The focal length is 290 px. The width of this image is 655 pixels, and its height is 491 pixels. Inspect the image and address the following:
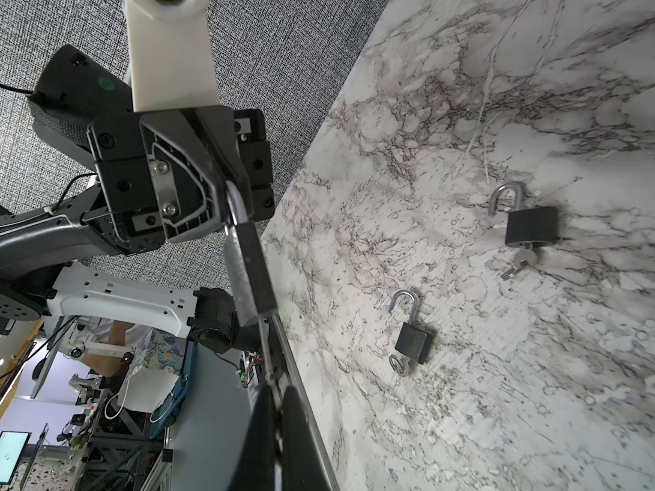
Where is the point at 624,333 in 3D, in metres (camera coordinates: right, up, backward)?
(0.180, -0.051, -0.211)

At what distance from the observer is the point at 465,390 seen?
26.3cm

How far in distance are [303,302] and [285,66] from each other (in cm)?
51.3

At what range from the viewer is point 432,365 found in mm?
291

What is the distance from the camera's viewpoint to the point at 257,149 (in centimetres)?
18.1

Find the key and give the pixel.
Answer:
[264, 344]

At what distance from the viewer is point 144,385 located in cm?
76.6

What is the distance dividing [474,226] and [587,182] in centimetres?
8.2

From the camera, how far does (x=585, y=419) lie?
0.689 feet

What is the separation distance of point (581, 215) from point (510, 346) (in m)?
0.11

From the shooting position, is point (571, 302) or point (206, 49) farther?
point (571, 302)

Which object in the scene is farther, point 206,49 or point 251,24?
point 251,24

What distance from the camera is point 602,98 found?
26.5 cm

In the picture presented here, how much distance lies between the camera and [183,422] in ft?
2.35

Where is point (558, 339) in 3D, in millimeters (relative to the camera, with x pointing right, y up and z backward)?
(159, -61, -232)

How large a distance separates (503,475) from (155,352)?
85.0cm

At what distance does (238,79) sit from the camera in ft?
2.05
